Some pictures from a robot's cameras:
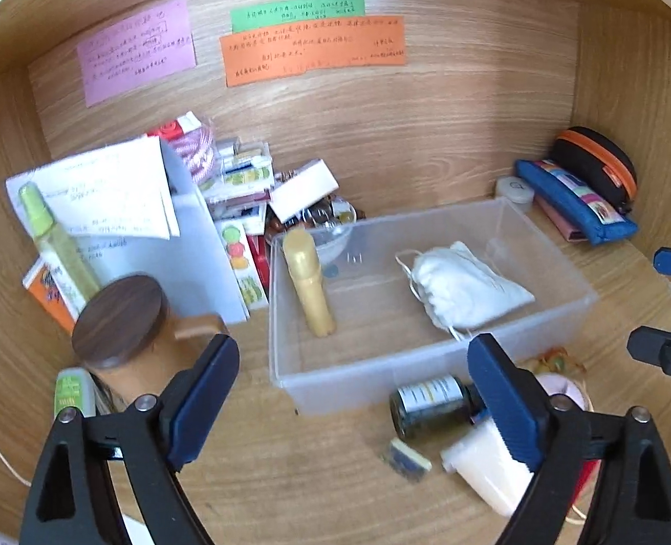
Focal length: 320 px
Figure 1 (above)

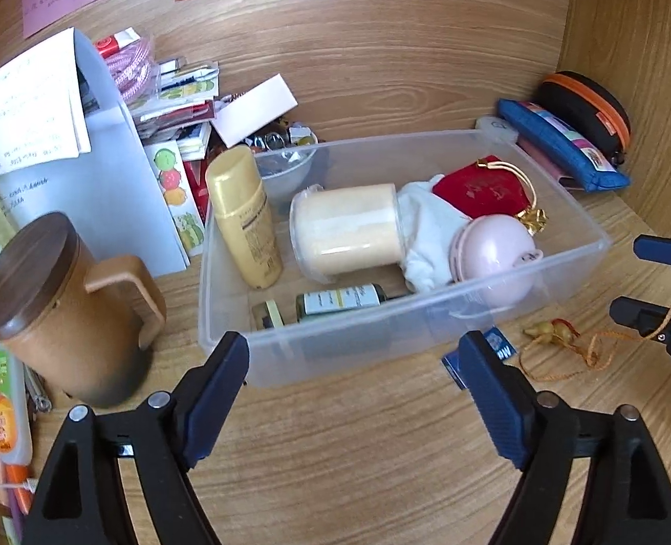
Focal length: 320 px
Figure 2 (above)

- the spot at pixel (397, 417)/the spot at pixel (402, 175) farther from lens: the spot at pixel (402, 175)
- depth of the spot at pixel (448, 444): 0.16 m
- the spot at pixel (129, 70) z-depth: 0.16 m
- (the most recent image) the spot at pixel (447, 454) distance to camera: 0.15 m
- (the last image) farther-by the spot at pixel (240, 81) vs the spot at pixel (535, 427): 0.21 m
